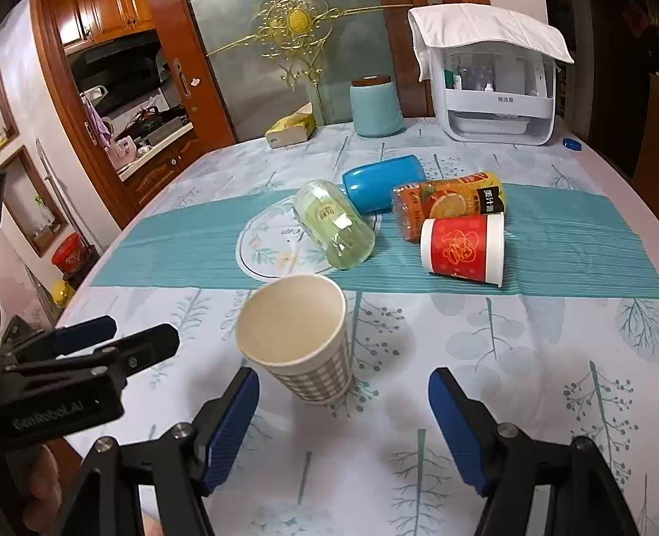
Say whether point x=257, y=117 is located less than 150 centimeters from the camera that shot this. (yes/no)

yes

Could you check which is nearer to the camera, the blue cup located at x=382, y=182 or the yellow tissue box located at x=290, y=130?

the blue cup

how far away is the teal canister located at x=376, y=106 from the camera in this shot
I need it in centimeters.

54.9 centimeters

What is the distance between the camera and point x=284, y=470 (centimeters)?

17.9 centimeters

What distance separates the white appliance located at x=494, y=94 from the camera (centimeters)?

40.7 centimeters

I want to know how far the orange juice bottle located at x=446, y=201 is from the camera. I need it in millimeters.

287 millimeters

